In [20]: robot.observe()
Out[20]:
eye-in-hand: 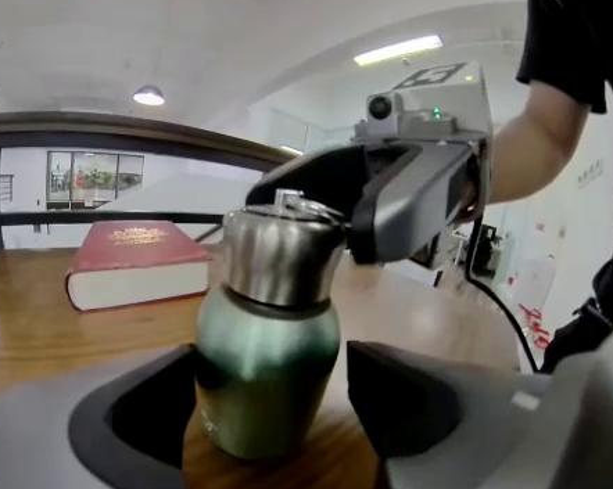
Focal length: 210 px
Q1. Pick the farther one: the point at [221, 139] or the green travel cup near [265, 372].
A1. the point at [221, 139]

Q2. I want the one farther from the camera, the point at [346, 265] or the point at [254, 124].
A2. the point at [254, 124]

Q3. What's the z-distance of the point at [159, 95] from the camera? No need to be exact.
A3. about 2.4m

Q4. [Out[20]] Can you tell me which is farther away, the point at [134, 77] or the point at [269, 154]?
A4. the point at [134, 77]

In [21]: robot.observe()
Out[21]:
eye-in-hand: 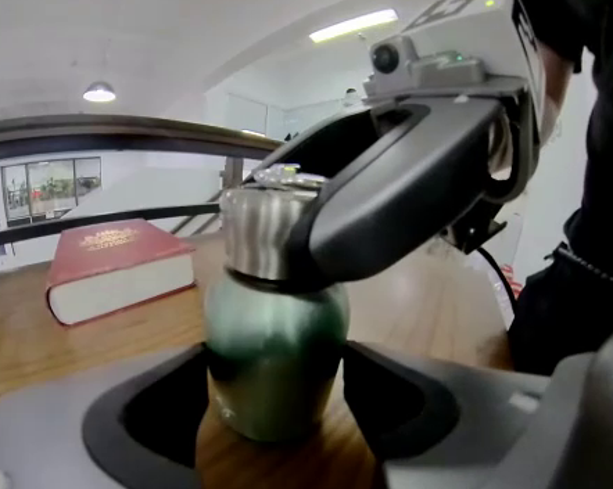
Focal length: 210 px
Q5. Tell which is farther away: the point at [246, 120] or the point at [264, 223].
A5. the point at [246, 120]

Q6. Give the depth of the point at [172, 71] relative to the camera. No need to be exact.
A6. about 2.2m

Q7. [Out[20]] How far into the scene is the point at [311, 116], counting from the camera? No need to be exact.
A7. about 3.6m

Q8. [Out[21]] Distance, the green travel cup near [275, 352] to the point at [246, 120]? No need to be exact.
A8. about 4.0m

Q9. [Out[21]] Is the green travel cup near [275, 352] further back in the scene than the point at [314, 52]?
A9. no

